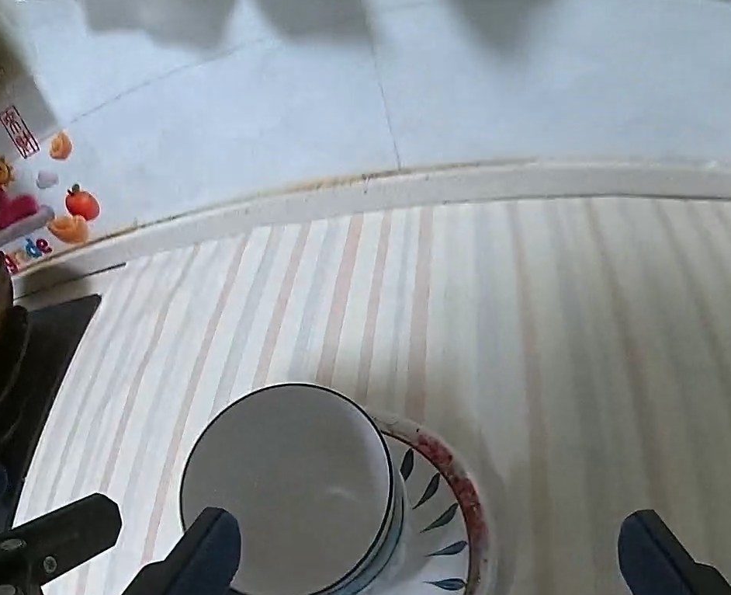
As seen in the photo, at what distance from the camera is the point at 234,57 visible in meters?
0.439

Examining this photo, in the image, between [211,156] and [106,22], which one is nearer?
[106,22]

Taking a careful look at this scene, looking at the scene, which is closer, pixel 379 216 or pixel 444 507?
pixel 444 507

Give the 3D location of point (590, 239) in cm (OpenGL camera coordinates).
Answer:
(22.2, 6.4, -44.3)

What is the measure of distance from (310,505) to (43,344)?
23.27 inches

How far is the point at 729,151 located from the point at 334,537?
553mm

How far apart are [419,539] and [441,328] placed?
0.634 feet

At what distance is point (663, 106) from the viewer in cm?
40.2

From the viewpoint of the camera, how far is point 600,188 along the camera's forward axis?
1.566ft

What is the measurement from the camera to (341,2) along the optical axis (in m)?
0.388

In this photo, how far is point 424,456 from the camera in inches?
11.91

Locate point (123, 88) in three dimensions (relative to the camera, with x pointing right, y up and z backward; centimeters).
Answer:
(-28.0, 24.7, -46.4)

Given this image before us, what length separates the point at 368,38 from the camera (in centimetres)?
41.4

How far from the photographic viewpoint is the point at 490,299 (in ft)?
1.385

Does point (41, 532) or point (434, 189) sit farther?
point (434, 189)

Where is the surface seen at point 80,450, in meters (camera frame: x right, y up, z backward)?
(-0.318, -0.150, -0.440)

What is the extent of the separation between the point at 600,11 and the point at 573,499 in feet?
1.382

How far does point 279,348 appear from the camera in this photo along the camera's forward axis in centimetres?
44.9

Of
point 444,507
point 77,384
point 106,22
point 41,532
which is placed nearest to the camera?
point 41,532

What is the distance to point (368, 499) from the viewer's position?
20.8 cm

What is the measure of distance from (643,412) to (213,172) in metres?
0.519

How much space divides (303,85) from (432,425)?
13.90 inches

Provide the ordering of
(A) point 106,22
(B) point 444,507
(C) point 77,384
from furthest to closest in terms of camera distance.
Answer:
(C) point 77,384, (A) point 106,22, (B) point 444,507
